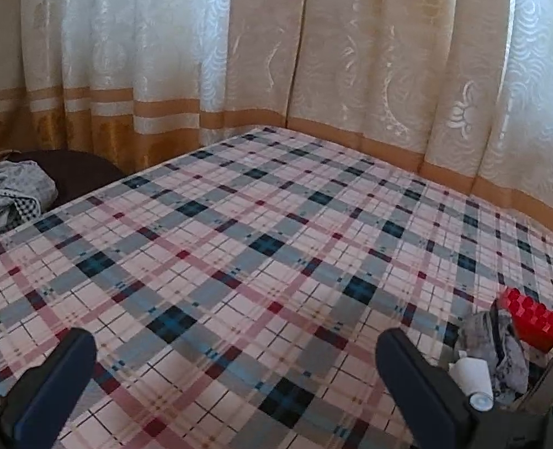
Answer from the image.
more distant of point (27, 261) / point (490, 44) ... point (490, 44)
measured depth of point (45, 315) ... 172 millimetres
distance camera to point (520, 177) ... 396 millimetres
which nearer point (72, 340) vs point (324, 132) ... point (72, 340)
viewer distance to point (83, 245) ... 236 millimetres
